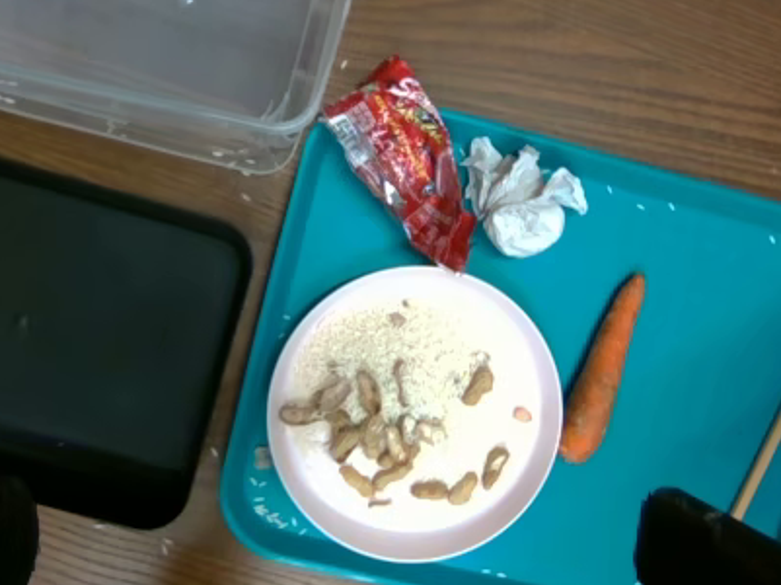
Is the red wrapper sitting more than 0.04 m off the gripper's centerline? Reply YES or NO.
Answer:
NO
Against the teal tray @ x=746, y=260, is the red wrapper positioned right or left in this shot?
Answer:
left
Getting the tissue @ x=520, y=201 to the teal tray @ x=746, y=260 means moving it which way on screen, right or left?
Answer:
right
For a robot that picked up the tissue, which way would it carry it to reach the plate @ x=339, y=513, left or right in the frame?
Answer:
left
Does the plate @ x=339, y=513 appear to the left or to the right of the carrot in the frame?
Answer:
left
